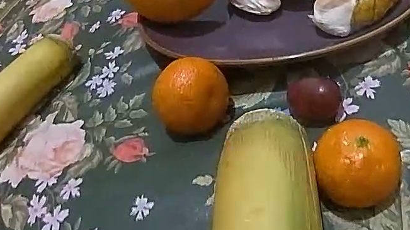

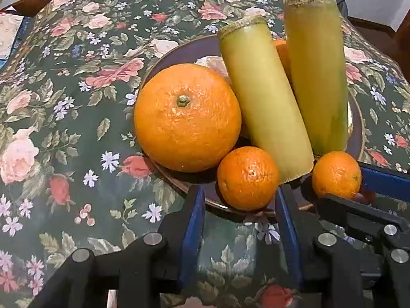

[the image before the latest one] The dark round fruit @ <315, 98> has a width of 25 mm.
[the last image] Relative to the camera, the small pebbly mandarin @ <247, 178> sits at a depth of 130 mm.
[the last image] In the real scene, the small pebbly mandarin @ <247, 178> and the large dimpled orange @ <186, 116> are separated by 46 mm, point to point.
